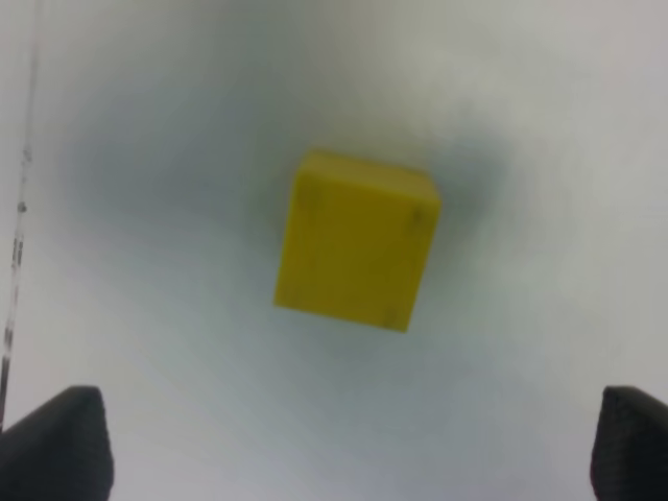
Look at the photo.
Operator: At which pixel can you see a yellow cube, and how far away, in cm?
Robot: (355, 242), 18.8cm
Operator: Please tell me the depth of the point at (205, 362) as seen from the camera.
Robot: 26.0cm.
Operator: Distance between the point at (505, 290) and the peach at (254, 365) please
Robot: Not in view.
